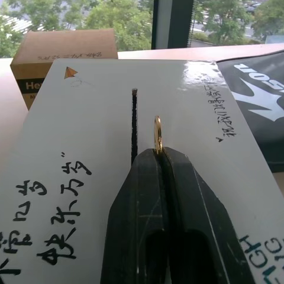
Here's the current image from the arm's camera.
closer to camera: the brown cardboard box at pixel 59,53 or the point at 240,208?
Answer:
The point at 240,208
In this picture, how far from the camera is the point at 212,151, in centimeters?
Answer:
11.3 centimeters
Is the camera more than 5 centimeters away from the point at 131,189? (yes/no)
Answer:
Yes
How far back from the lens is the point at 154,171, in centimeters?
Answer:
7.9 centimeters
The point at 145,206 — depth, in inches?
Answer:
2.5 inches
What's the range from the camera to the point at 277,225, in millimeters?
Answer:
88 millimeters
